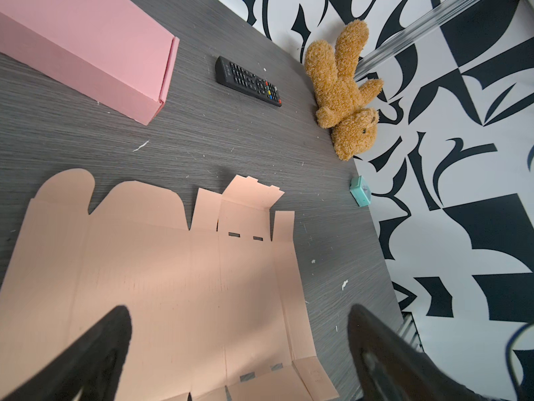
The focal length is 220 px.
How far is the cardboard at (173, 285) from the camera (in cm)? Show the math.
Actual size ≈ 34.8 cm
Edge pixels: (2, 285), (301, 285)
Size in the image = 301 − 2 = 299 px
Depth = focal length × actual size ÷ size in the image = 220 × 34.8 ÷ 299 = 25.6 cm
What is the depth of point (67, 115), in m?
0.212
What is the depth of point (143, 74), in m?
0.232
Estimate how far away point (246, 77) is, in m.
0.399
